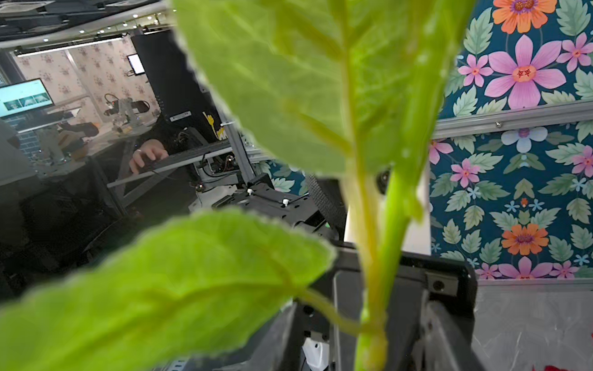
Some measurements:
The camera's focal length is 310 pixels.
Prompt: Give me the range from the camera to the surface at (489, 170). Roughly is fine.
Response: The depth is 63 centimetres.

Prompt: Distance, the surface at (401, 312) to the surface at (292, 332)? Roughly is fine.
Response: 8 centimetres or so.

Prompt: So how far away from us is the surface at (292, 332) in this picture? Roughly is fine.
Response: I'd estimate 9 centimetres.

